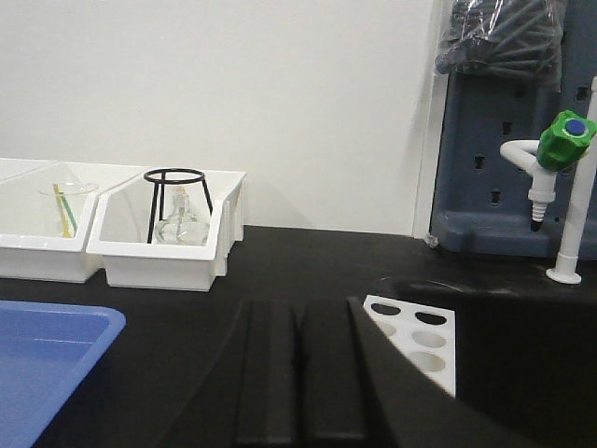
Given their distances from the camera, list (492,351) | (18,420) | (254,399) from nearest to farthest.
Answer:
1. (254,399)
2. (18,420)
3. (492,351)

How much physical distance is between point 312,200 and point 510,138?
33.4cm

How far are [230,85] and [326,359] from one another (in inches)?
28.68

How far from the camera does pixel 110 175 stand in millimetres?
759

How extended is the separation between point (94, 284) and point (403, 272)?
16.32 inches

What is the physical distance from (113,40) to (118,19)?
0.115 ft

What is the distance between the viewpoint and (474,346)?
1.626 feet

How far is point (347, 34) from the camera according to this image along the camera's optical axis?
2.400ft

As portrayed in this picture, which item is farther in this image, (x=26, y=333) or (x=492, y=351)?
(x=492, y=351)

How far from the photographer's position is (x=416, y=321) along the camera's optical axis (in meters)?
0.34

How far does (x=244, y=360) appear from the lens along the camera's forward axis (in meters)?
0.09

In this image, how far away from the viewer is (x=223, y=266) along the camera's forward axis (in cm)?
60.9

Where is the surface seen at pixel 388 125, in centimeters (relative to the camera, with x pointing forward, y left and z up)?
(76.9, -15.1, 14.2)

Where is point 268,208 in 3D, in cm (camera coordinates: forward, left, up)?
(82.7, 5.3, 0.4)

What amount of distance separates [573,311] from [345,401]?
60.9 cm

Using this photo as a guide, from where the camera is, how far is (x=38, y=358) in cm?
43.3

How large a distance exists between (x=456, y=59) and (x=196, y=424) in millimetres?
670

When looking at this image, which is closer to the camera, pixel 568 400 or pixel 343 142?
pixel 568 400

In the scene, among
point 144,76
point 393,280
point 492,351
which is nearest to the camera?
point 492,351

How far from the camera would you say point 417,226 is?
2.639ft

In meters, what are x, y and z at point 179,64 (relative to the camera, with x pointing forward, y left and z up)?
(0.763, 0.194, 0.240)

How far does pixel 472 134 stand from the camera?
2.420 ft

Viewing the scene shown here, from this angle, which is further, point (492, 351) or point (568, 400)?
point (492, 351)
